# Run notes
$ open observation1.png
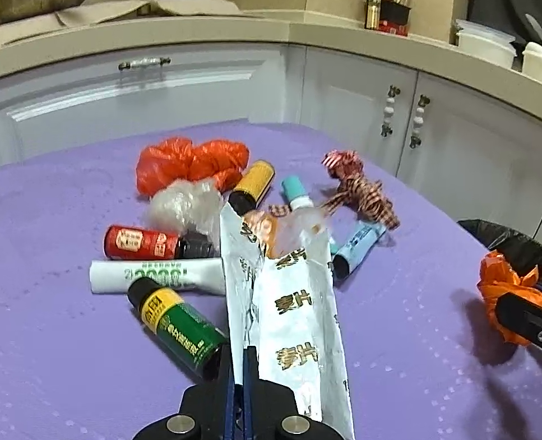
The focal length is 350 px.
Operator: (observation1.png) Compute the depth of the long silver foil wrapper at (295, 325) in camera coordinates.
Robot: Relative to the camera, the long silver foil wrapper at (295, 325) sits at a depth of 13.9 centimetres.
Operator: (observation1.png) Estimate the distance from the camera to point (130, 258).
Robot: The image puts point (130, 258) at a depth of 20.7 centimetres.
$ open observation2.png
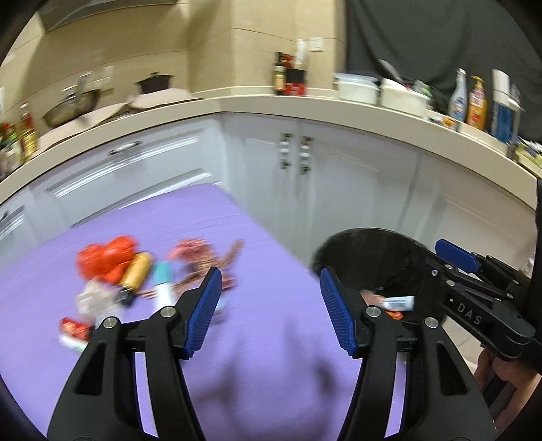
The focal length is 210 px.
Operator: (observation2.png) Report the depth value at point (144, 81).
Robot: The depth of point (144, 81) is 67.6 centimetres.
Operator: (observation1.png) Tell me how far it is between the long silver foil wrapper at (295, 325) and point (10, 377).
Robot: The direct distance between the long silver foil wrapper at (295, 325) and point (10, 377) works out to 15.3 centimetres.
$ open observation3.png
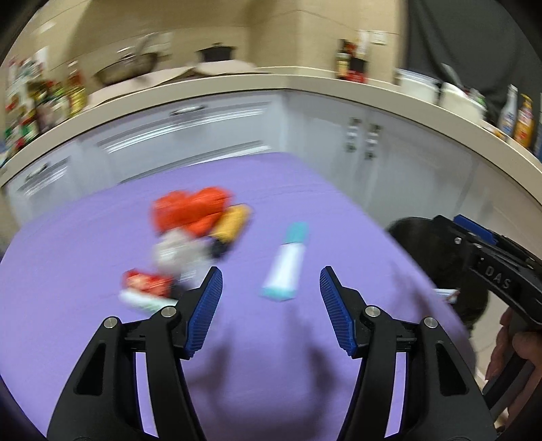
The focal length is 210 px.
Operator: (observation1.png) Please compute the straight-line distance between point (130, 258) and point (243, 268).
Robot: Between point (130, 258) and point (243, 268), the distance is 9.6 centimetres.
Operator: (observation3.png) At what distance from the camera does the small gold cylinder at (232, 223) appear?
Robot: The camera is separated from the small gold cylinder at (232, 223) by 23.1 centimetres.
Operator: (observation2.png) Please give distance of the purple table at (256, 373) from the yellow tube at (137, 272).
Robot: The distance separating the purple table at (256, 373) and the yellow tube at (137, 272) is roughly 17.1 centimetres.
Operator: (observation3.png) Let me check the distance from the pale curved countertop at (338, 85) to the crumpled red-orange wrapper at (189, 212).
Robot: A string stretched from the pale curved countertop at (338, 85) to the crumpled red-orange wrapper at (189, 212) would measure 60.1 centimetres.
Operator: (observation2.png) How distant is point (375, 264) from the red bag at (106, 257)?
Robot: The actual distance between the red bag at (106, 257) and point (375, 264) is close to 50.3 centimetres.
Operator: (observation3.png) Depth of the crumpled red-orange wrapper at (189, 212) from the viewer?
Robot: Along the camera's viewing axis, the crumpled red-orange wrapper at (189, 212) is 22.9 centimetres out.
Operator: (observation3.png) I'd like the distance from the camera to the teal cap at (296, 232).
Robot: From where the picture was taken, the teal cap at (296, 232) is about 23.6 centimetres away.
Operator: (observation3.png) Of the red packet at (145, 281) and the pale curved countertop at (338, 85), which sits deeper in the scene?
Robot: From the camera's viewpoint, the farther of the red packet at (145, 281) and the pale curved countertop at (338, 85) is the pale curved countertop.
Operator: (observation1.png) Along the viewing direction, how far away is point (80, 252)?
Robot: Seen from the camera, point (80, 252) lies at a depth of 22.4 centimetres.
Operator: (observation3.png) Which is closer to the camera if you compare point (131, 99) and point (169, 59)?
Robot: Of point (131, 99) and point (169, 59), the lower depth value goes to point (131, 99).
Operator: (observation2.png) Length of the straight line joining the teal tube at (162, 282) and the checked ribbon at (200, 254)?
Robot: Measured point to point, the teal tube at (162, 282) and the checked ribbon at (200, 254) are 5.4 centimetres apart.
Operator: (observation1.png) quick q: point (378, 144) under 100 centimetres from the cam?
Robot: Yes
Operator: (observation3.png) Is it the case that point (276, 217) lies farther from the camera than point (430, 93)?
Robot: No
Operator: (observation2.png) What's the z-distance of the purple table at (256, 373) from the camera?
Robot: The estimated depth of the purple table at (256, 373) from the camera is 14.1 centimetres.
